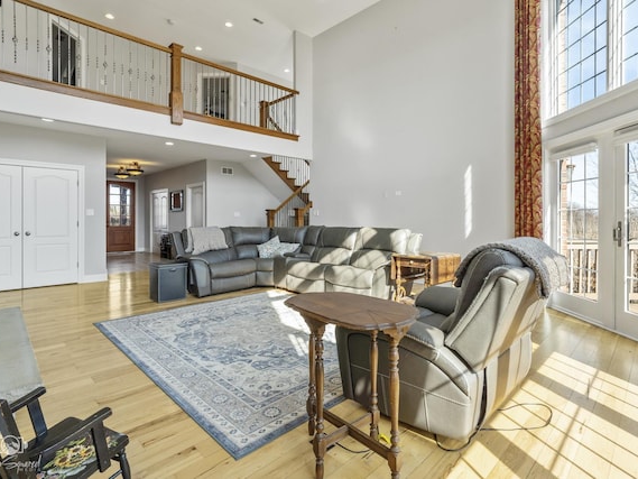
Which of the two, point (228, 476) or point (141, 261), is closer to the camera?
point (228, 476)

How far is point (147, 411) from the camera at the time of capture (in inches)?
82.2

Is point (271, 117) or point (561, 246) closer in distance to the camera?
point (561, 246)

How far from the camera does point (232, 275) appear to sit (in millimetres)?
5403

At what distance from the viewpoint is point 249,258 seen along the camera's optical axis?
5.92 m

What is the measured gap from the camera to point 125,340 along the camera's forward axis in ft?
10.7

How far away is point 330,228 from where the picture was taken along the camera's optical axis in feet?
19.5

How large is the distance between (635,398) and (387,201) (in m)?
4.66

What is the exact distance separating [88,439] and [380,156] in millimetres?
6089

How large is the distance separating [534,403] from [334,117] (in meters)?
6.44

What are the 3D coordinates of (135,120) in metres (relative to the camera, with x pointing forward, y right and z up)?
(5.31, -2.76, 1.79)

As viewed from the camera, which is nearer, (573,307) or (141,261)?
(573,307)

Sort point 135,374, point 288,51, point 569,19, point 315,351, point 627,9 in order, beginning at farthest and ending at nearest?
1. point 288,51
2. point 569,19
3. point 627,9
4. point 135,374
5. point 315,351

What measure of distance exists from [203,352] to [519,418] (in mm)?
2323

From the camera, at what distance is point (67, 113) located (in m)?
4.76

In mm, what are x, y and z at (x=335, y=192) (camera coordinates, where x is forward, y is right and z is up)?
(7441, 360, 1002)

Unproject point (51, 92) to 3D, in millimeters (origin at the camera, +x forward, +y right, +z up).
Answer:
(4649, -3509, 1926)

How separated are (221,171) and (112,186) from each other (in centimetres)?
469

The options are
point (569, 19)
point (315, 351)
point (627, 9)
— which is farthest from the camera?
point (569, 19)

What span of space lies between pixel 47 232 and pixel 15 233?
410mm

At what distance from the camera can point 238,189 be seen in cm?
905

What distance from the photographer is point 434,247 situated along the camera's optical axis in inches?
224

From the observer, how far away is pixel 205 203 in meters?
8.55
